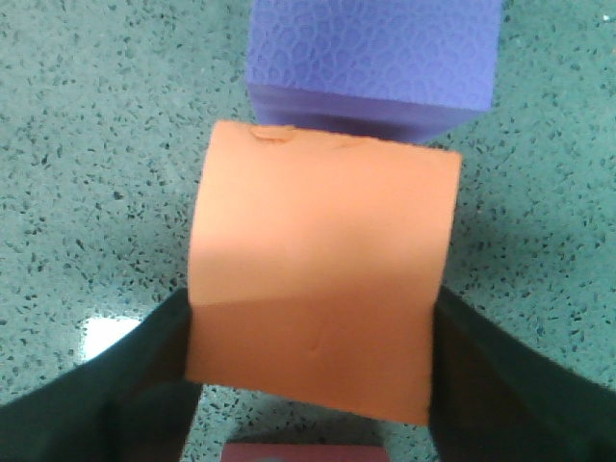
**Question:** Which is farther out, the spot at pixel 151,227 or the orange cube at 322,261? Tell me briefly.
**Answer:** Farther: the spot at pixel 151,227

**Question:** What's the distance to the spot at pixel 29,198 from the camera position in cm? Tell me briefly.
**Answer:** Depth: 17.0cm.

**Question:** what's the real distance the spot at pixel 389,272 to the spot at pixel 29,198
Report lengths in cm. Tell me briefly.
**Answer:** Just about 13.6cm.

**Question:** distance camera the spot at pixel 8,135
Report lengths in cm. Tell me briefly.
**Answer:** Roughly 16.9cm from the viewpoint.

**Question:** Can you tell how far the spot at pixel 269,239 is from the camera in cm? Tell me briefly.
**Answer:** About 10.2cm.

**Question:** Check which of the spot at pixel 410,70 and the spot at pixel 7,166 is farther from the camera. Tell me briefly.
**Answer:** The more distant is the spot at pixel 7,166.

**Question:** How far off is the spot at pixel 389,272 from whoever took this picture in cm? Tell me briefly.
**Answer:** Close to 10.2cm.

